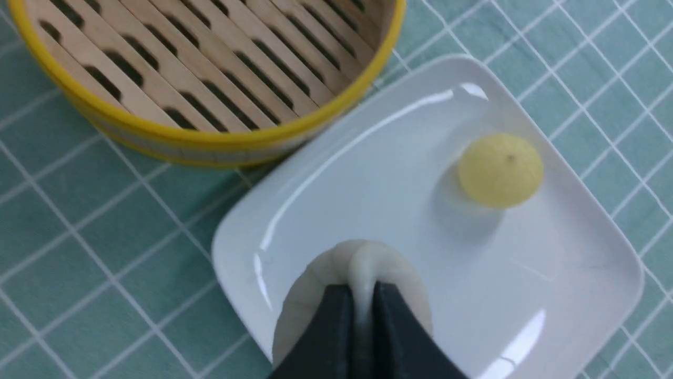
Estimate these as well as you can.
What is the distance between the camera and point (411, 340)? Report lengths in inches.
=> Its depth is about 3.5 inches.
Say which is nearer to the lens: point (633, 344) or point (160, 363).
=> Should be point (160, 363).
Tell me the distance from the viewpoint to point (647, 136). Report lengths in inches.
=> The depth is 15.0 inches.
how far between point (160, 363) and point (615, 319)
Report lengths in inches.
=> About 12.2 inches, straight-line.
